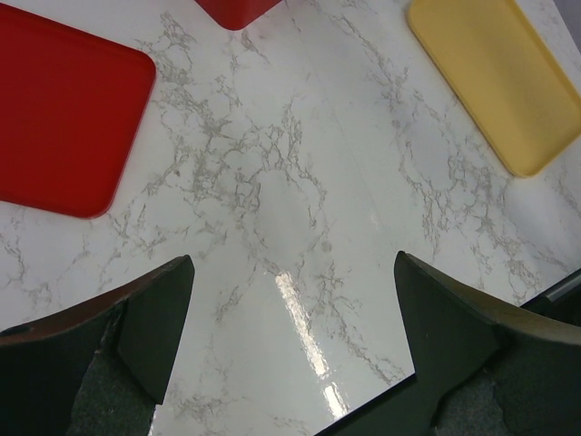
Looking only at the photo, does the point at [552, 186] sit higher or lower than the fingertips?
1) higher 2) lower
1
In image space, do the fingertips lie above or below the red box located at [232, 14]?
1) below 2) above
1
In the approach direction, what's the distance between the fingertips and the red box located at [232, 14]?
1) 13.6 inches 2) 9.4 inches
1
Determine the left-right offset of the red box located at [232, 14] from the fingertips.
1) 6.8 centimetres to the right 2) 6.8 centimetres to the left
2
